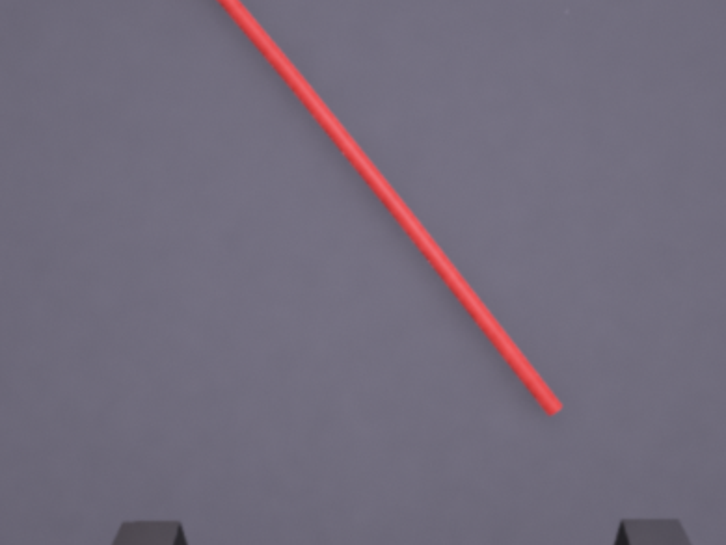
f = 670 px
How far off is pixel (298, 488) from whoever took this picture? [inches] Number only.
6.3

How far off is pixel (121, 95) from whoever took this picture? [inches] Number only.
6.9

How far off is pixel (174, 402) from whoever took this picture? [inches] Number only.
6.3

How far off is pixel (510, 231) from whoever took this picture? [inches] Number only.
7.3

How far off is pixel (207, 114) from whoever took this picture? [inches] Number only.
7.0

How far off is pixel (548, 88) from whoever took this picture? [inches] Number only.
7.8

